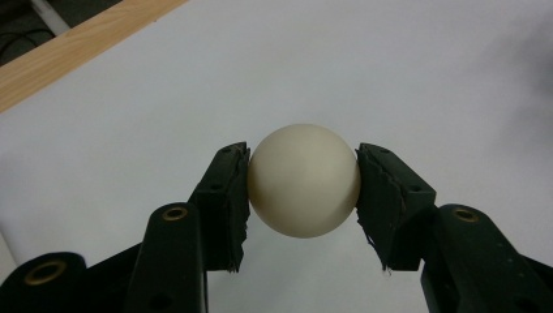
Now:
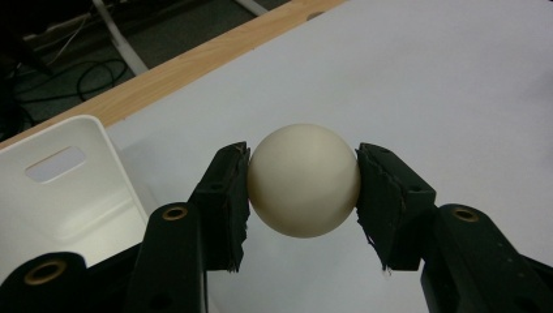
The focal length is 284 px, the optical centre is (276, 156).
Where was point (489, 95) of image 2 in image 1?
[434, 68]
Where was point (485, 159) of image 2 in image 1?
[425, 152]
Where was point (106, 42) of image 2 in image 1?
[25, 8]
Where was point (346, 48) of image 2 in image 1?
[270, 15]
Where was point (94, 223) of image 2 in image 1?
out of view
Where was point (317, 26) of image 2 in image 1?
out of view
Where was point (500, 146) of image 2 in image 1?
[442, 134]
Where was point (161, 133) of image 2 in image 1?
[28, 145]
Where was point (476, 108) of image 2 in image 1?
[418, 86]
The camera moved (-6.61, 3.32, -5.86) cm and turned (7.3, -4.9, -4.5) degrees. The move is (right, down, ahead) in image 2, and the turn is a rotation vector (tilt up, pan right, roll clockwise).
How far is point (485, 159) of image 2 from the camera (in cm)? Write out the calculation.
Match in image 1: (425, 152)
Lens distortion: small
Without the rotation = (425, 152) rotated by (-7.3, 4.9, 4.5) degrees = (457, 202)
Shift in y = 202 - 159 = 43 px
Pixels from centre = 202 - 156 = 46 px
Depth = (focal length × move down - pixels from centre × move ahead) / shift = (284 × 3.32 - 46 × (-5.86)) / 43 = (942.88 - (-269.56)) / 43 = 1212.44 / 43 = 28.2 cm
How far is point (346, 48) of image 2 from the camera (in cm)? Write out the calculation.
Match in image 1: (270, 15)
Lens distortion: small
Without the rotation = (270, 15) rotated by (-7.3, 4.9, 4.5) degrees = (303, 58)
Shift in x = 303 - 346 = -43 px
Pixels from centre = 303 - 276 = 27 px
Depth = (focal length × move right - pixels from centre × move ahead) / shift = (284 × (-6.61) - 27 × (-5.86)) / (-43) = (-1877.24 - (-158.22)) / (-43) = -1719.02 / (-43) = 40.0 cm
